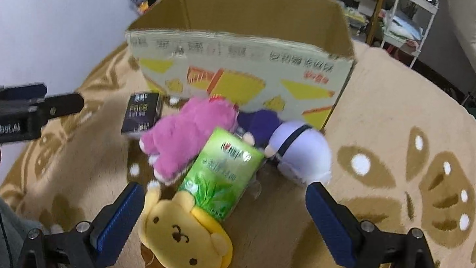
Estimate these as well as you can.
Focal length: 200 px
If I crop a thin strip at a time from the left side, which of the purple doll at (295, 148) or the green tissue pack at (223, 178) stays in the picture longer?
Answer: the purple doll
Reading this image like a line of Arabic text, which would you reach first, the purple doll at (295, 148) or the yellow dog plush at (183, 241)?
Answer: the purple doll
After applying np.flipud to the image, which would appear lower, the yellow dog plush at (183, 241) or the green tissue pack at (223, 178)?
Answer: the green tissue pack
